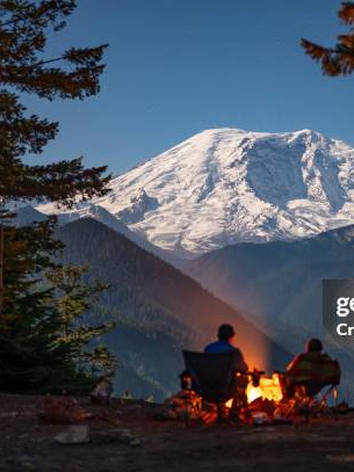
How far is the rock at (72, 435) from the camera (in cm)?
668.8
